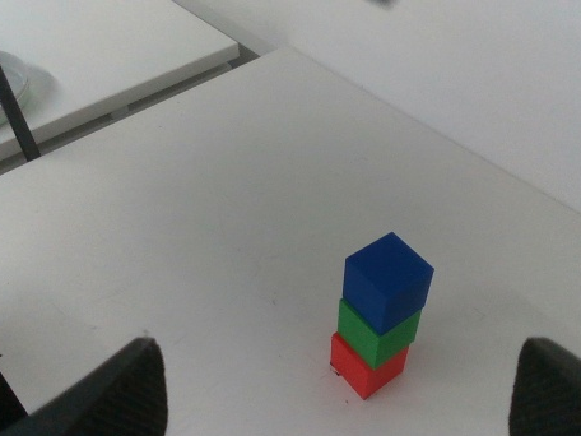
The red cube located at (366, 380) sits on which side of the fingers, left or right?
From what I can see, right.
Distance between end-effector fingertips and the blue cube located at (389, 274)?
Something like 319 millimeters.
Measure the sideways offset of the green cube located at (377, 348) from the jaws.
Best guess: 48 millimeters to the right.
Estimate how much forward motion is left before the fingertips draw level with the red cube located at (366, 380).
331 millimeters from the fingertips.
